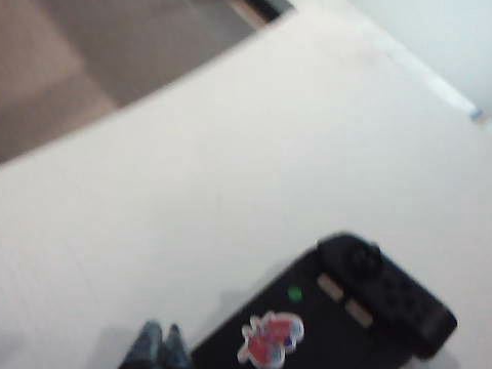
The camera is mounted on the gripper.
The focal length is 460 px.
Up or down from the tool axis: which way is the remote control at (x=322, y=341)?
down
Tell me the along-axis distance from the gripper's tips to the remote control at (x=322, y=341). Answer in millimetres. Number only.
156
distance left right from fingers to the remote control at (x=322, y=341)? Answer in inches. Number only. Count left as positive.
-3.4
